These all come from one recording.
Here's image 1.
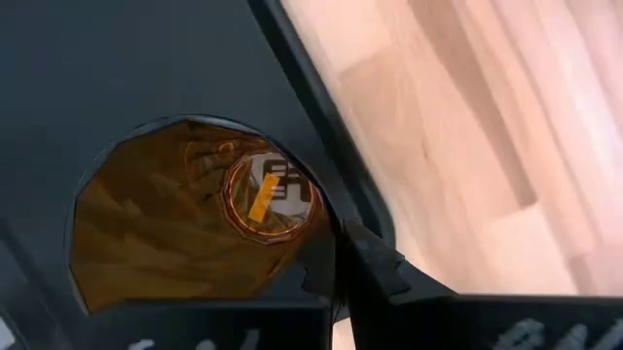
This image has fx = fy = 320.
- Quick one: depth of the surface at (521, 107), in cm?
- 22.5 centimeters
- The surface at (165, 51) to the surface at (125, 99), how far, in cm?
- 5.2 centimeters
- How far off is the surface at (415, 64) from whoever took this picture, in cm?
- 22.9 centimeters
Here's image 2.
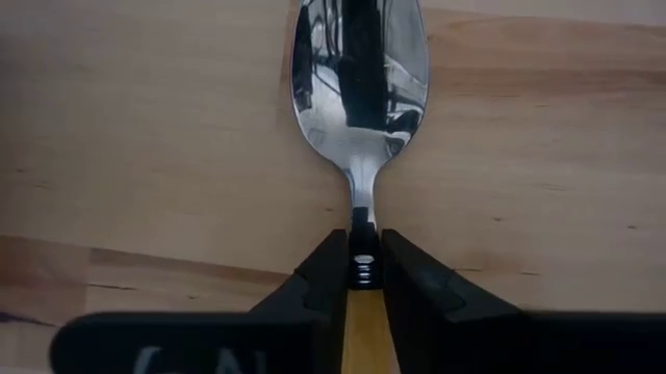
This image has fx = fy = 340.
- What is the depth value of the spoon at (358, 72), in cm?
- 9.0 centimeters
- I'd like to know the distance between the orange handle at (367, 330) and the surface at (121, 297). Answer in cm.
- 8.2 centimeters
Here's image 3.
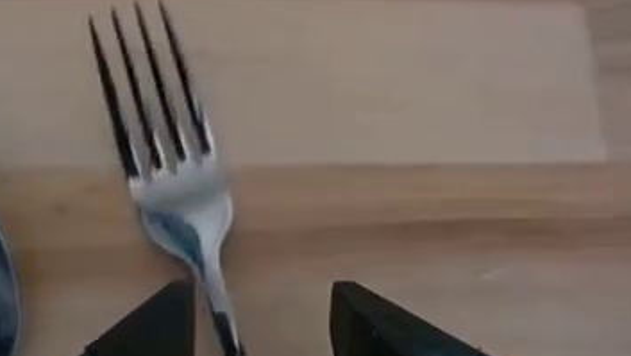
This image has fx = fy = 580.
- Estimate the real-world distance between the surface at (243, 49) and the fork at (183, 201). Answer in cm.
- 3.8 centimeters
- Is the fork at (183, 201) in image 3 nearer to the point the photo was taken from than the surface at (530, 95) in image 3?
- yes
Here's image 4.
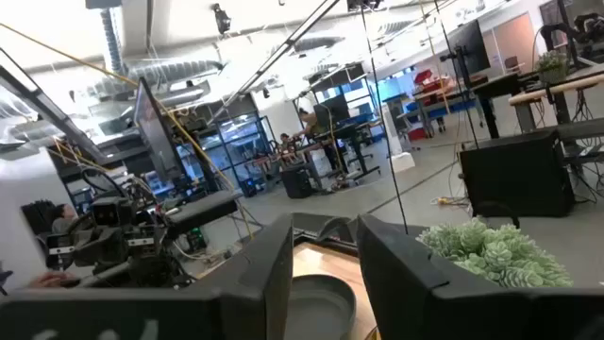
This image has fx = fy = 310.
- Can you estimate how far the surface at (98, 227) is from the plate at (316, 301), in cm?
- 41.7 centimeters
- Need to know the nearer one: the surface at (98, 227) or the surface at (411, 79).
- the surface at (98, 227)
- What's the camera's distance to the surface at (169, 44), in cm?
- 402.5 centimeters
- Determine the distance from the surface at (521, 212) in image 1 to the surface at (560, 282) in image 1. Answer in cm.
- 6.4 centimeters
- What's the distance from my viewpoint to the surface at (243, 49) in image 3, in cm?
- 13.4 centimeters
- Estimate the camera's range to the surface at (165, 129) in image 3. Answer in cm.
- 12.6 centimeters
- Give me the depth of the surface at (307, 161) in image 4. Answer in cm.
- 523.8 centimeters
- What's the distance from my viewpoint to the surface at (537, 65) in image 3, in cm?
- 14.6 centimeters
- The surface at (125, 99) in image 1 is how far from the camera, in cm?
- 25.3 centimeters
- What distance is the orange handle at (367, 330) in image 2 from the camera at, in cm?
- 9.4 centimeters
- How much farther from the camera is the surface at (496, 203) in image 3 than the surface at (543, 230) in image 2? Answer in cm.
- 3.6 centimeters
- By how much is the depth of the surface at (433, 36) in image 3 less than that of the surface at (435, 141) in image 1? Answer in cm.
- 9.2 centimeters
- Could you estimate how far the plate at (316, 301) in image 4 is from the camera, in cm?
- 53.5 centimeters
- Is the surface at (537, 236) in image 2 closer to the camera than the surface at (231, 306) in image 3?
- yes
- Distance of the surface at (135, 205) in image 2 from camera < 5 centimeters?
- no
